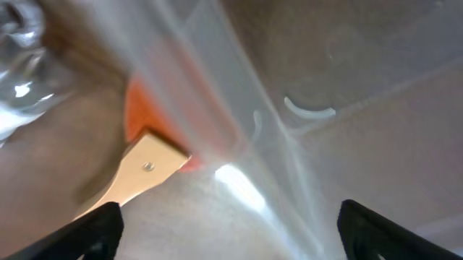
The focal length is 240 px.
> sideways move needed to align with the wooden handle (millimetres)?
55 millimetres left
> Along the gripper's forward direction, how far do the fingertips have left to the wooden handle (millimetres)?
69 millimetres
